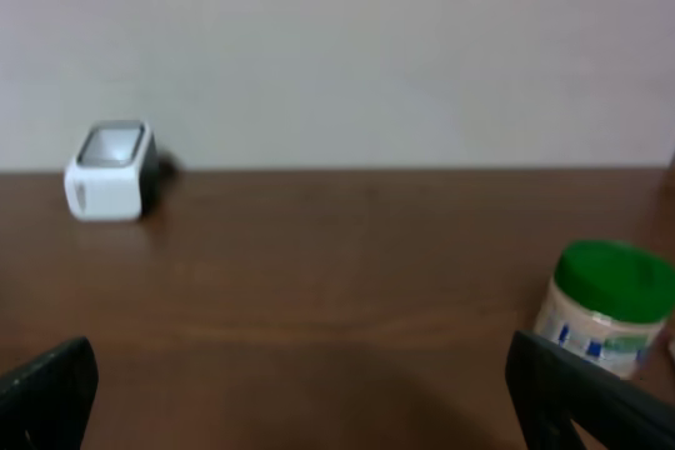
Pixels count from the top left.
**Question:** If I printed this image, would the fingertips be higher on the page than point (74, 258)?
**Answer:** No.

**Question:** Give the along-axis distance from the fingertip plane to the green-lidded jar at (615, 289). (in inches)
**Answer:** About 5.6 in, forward only.

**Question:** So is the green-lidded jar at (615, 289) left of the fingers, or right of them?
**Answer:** Right, as far as I can tell.

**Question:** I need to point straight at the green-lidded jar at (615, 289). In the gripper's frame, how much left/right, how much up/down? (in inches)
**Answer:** The gripper should go 7.9 in right and 2.8 in down.

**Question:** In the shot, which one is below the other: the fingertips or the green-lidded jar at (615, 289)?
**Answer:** In the shot, the fingertips are below the green-lidded jar at (615, 289).

